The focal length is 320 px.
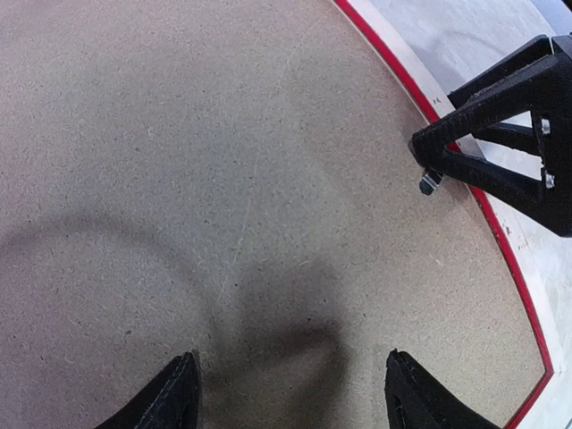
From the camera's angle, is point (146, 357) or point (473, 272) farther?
point (473, 272)

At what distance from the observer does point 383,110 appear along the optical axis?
140 millimetres

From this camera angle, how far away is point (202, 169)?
11.4cm

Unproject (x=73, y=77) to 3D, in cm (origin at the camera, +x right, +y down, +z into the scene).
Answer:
(-9.4, -6.1, 10.9)

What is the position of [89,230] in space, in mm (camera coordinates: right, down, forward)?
(-71, 5, 99)

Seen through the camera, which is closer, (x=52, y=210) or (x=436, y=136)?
(x=52, y=210)

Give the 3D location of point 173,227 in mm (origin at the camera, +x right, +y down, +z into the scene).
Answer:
(-40, 4, 107)

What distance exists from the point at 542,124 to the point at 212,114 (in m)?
0.122

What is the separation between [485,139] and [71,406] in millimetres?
224

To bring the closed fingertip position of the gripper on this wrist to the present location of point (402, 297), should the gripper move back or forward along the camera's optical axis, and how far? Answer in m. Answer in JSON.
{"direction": "forward", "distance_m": 0.027}

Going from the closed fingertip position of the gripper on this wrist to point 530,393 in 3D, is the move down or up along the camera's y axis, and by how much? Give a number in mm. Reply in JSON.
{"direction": "down", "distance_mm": 57}

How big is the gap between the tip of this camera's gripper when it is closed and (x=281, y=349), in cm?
1.3

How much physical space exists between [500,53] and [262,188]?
247 mm

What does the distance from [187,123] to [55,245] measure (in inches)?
2.73

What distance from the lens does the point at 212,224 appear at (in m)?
0.110

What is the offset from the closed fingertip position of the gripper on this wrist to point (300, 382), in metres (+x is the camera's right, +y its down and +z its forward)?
(0.004, 0.011, 0.010)

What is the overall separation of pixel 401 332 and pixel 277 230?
0.066m

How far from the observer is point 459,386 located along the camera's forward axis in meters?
0.118

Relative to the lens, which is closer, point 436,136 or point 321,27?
point 436,136

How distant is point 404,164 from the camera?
13.5 cm

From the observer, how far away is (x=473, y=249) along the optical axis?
0.443 ft

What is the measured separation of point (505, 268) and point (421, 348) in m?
0.069

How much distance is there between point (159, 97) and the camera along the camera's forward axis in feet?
0.380

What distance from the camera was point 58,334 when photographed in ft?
0.290

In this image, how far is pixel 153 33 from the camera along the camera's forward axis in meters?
0.121
